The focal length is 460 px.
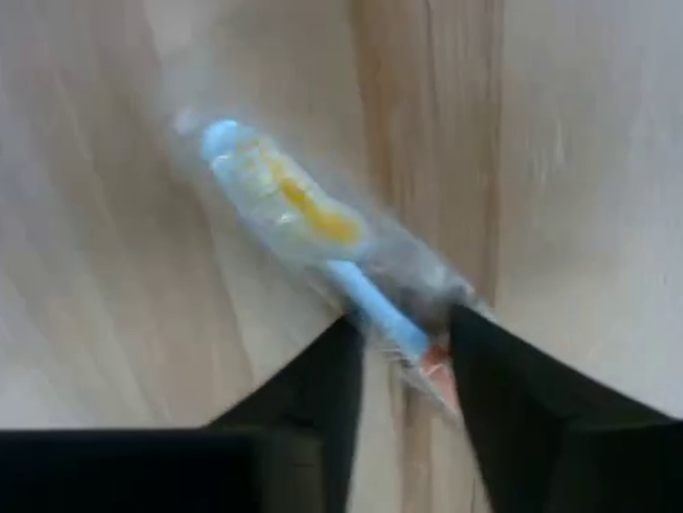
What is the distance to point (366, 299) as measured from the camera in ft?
0.34

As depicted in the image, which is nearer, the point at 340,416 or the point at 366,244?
the point at 340,416

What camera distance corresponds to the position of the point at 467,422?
0.09m

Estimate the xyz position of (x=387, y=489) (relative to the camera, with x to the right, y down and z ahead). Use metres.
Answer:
(0.016, 0.079, 0.157)

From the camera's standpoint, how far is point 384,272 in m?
0.10

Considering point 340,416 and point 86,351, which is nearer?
point 340,416

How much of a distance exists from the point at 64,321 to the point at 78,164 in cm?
4.4

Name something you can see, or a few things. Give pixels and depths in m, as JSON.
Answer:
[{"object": "wrapped toothbrush", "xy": [302, 214], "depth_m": 0.101}]

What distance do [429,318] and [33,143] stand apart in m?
0.09

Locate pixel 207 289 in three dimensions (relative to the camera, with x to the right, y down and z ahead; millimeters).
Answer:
(-32, 8, 114)

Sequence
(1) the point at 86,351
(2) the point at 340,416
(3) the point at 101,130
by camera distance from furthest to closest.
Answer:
(1) the point at 86,351 > (3) the point at 101,130 > (2) the point at 340,416

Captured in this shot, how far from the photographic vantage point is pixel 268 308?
11.8 cm

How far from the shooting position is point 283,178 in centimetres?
9.7

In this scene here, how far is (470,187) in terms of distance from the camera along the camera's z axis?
0.325ft

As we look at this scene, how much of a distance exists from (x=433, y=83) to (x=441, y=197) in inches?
0.96

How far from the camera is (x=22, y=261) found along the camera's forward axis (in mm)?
108

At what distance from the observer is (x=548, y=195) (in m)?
0.10

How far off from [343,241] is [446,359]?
0.127 ft
